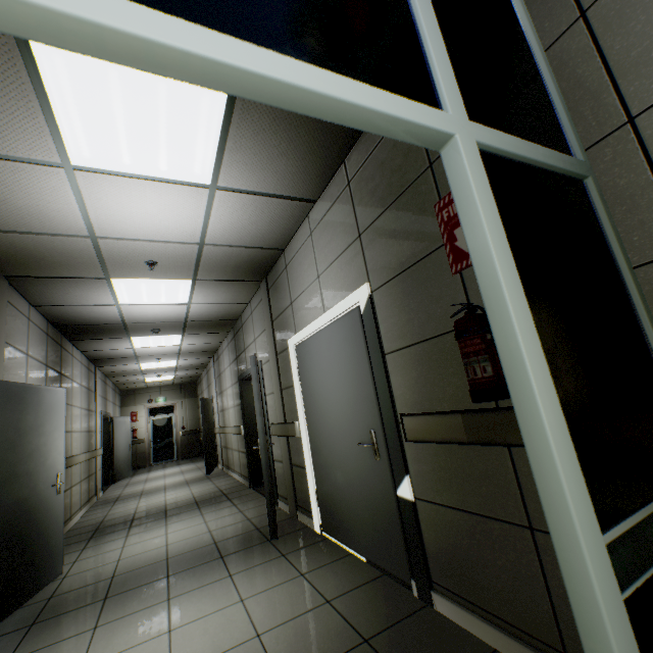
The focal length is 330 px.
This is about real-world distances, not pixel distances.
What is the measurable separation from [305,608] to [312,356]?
206 cm

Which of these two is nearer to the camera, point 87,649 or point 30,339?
point 87,649

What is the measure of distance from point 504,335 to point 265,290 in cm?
431

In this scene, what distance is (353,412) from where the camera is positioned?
282 centimetres

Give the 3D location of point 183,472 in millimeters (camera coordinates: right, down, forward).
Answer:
(-4435, 4530, 10102)

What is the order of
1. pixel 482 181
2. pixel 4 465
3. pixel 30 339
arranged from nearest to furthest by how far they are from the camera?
pixel 482 181
pixel 4 465
pixel 30 339

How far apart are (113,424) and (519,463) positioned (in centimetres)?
1222

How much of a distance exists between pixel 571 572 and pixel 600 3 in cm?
182

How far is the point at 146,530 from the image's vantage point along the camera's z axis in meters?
4.76

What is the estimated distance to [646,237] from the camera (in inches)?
43.3

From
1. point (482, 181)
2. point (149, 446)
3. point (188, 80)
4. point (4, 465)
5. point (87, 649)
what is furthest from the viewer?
point (149, 446)

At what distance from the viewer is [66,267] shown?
3678 millimetres

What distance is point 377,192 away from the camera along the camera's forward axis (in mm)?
2402

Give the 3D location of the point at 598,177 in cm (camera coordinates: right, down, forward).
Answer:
(101, -55, 121)

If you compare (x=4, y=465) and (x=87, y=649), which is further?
(x=4, y=465)

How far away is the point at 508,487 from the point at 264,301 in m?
3.97

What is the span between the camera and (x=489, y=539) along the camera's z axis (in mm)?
1694

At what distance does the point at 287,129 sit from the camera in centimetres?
236

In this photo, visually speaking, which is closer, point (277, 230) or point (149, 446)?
point (277, 230)

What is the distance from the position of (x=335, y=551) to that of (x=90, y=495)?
7103mm

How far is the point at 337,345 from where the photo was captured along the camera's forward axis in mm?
3020

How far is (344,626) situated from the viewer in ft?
6.61

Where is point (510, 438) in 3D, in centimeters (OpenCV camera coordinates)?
(85, 52, 152)
